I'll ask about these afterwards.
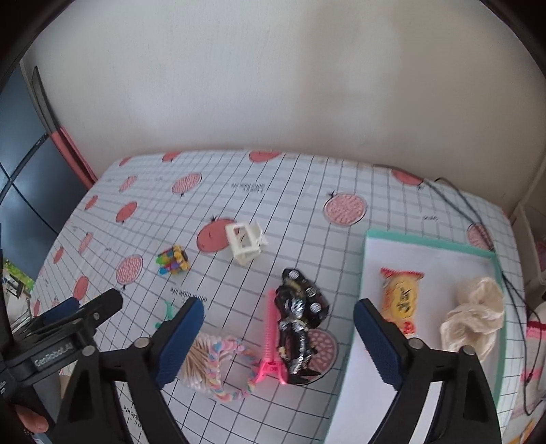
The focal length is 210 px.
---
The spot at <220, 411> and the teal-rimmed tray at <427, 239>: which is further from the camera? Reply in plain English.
The teal-rimmed tray at <427, 239> lies farther out.
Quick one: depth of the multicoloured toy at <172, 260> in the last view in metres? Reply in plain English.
Somewhere near 0.264 meters.
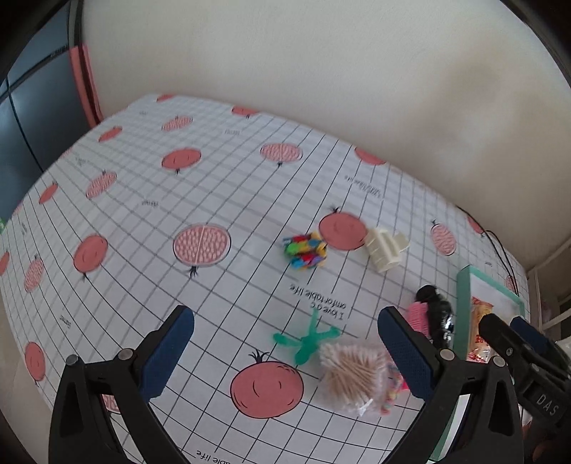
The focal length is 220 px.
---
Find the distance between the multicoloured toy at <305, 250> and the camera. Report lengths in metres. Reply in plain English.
The camera is 0.224 meters from the multicoloured toy at <305, 250>.
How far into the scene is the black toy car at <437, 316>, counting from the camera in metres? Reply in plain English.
Depth: 0.195 meters.
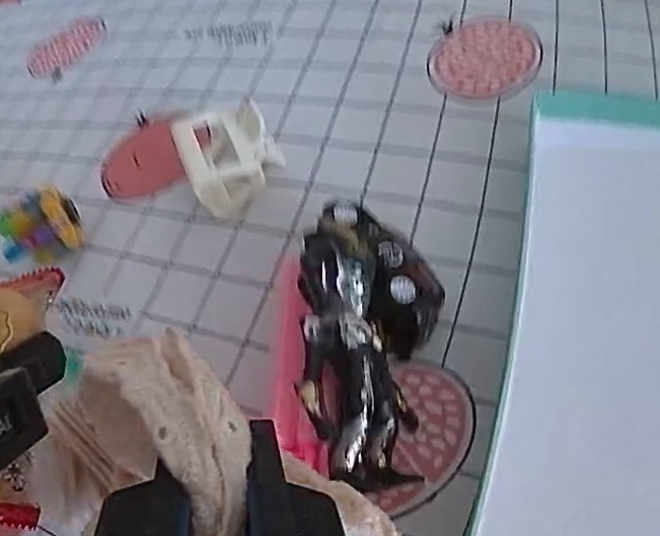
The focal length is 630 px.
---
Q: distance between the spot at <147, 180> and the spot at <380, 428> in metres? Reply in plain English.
Just about 0.207 meters.
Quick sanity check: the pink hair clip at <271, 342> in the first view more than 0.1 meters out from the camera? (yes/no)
Yes.
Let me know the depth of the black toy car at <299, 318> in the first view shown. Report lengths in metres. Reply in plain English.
0.191 meters or so.
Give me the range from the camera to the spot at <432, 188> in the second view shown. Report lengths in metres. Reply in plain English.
Depth: 0.433 meters.
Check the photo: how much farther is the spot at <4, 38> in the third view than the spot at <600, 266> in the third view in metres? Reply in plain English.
The spot at <4, 38> in the third view is farther by 0.235 meters.
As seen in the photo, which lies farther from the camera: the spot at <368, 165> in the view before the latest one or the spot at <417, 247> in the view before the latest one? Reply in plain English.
The spot at <368, 165> in the view before the latest one, it's more distant.
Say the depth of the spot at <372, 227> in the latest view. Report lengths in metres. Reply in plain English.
The camera is 0.257 meters from the spot at <372, 227> in the latest view.
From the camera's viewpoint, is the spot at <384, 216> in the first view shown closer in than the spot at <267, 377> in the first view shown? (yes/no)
No.
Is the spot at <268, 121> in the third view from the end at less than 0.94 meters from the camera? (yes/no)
Yes.
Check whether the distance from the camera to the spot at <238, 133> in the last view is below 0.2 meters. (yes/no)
No.
